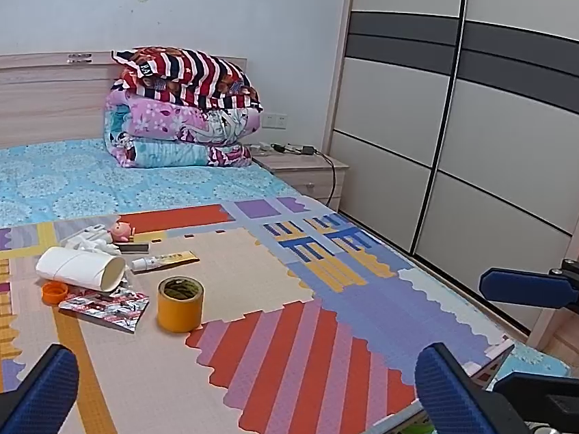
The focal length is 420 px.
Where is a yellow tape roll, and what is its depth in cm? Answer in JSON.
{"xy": [180, 304], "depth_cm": 41.0}
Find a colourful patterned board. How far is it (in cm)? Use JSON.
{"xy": [129, 381], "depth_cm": 35.2}
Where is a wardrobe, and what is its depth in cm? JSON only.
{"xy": [478, 53], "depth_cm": 164.1}
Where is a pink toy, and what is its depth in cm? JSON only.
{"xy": [124, 231], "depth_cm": 56.1}
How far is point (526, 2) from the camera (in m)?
1.360
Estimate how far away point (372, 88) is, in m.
2.266
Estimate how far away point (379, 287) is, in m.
0.550
